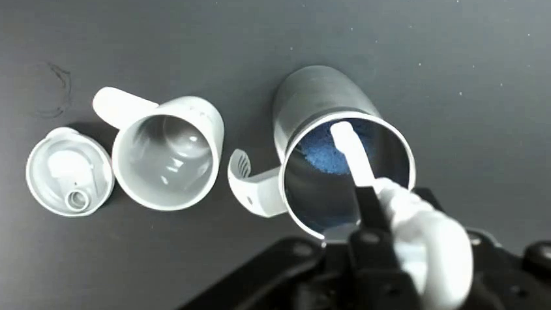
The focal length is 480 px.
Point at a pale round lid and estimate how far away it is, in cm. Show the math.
Pixel: (69, 177)
Opposite edges: (39, 143), (101, 205)
Size in the image = √((101 − 39)² + (205 − 143)²) = 88 px
Actual size ≈ 8.9 cm
Distance = focal length × actual size ÷ size in the image = 480 × 8.9 ÷ 88 = 48.5 cm
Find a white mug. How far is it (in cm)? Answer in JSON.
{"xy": [171, 133], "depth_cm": 50.3}
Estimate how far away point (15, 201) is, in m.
0.521
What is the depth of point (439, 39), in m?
0.502
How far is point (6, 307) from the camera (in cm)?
55.7
